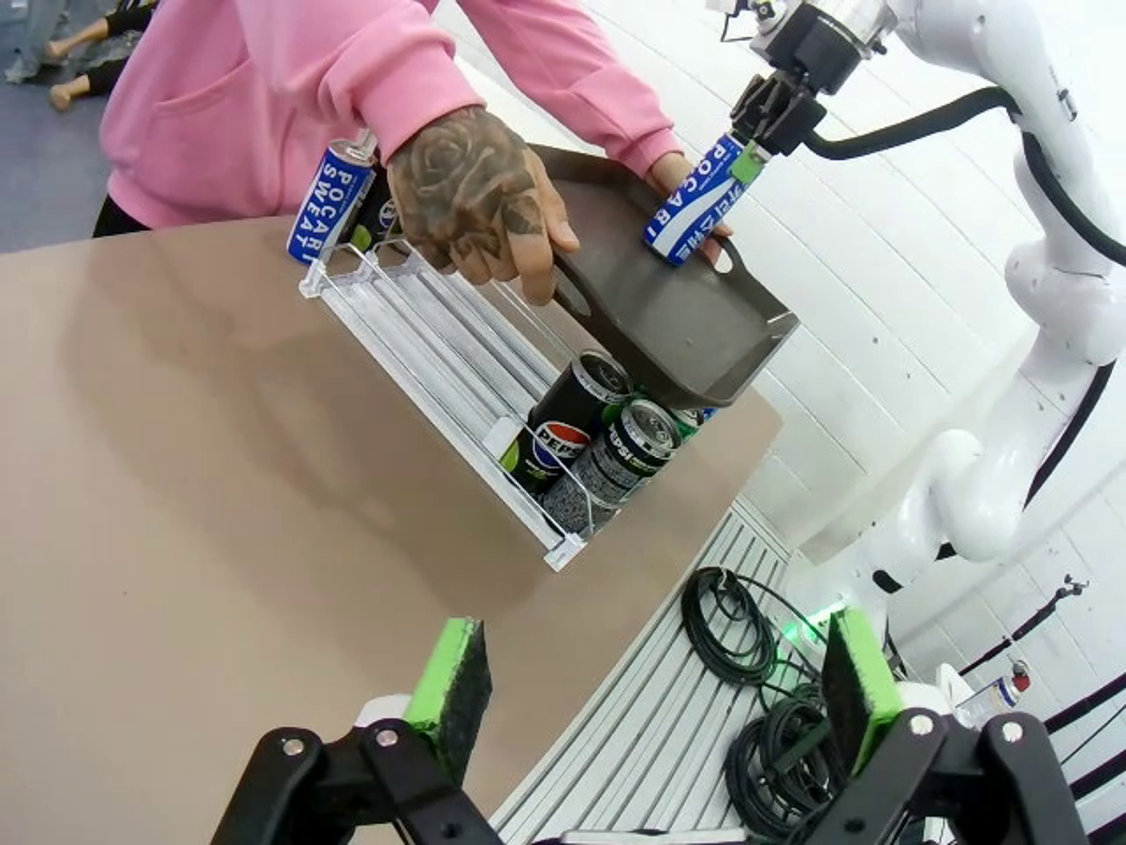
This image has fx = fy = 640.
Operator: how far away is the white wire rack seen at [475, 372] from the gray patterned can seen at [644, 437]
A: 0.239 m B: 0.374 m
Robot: A: 0.239 m
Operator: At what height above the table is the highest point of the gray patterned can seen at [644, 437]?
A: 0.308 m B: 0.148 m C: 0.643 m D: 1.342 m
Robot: B: 0.148 m
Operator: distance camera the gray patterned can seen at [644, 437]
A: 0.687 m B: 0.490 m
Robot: B: 0.490 m
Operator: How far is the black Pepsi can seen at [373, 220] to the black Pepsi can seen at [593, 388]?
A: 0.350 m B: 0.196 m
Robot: A: 0.350 m
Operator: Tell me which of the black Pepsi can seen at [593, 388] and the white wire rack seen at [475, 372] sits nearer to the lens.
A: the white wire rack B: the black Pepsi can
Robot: B: the black Pepsi can
